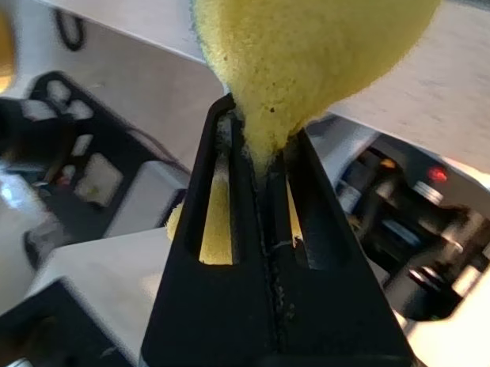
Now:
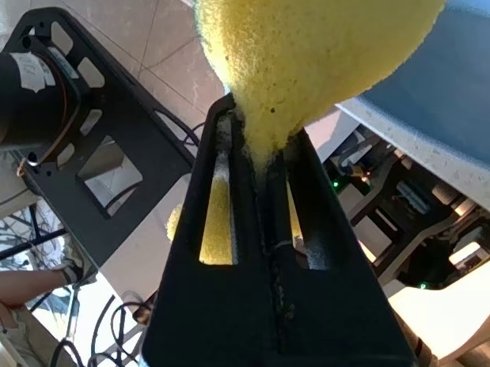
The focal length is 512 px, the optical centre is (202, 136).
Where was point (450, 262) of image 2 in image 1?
[452, 292]
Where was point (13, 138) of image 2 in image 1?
[22, 157]
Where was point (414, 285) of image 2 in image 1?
[422, 320]
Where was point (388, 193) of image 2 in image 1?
[378, 229]
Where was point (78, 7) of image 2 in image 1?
hidden
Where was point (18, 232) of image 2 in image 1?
hidden
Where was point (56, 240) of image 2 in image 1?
hidden
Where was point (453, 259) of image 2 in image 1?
[454, 288]
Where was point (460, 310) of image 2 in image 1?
[473, 336]
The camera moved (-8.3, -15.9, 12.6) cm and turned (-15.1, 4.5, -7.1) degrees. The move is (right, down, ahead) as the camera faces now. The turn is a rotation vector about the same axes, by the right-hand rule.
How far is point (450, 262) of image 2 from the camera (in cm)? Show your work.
In image 1: (452, 292)
Lens distortion: small
Corrected for the turn = (452, 292) rotated by (15.1, -4.5, 7.1) degrees = (382, 175)
Disparity in y = 175 - 262 = -87 px
Pixels from centre = 175 - 136 = 39 px
Depth = (focal length * move down - pixels from centre * move ahead) / disparity = (512 * (-15.9) - 39 * 12.6) / (-87) = (-8140.8 - 491.4) / (-87) = -8632.2 / (-87) = 99.2 cm
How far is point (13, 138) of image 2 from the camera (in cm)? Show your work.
In image 1: (22, 157)
Lens distortion: small
Corrected for the turn = (22, 157) rotated by (15.1, -4.5, 7.1) degrees = (-24, -8)
Disparity in y = -8 - 138 = -146 px
Pixels from centre = -8 - 136 = -144 px
Depth = (focal length * move down - pixels from centre * move ahead) / disparity = (512 * (-15.9) - (-144) * 12.6) / (-146) = (-8140.8 - (-1814.4)) / (-146) = -6326.4 / (-146) = 43.3 cm
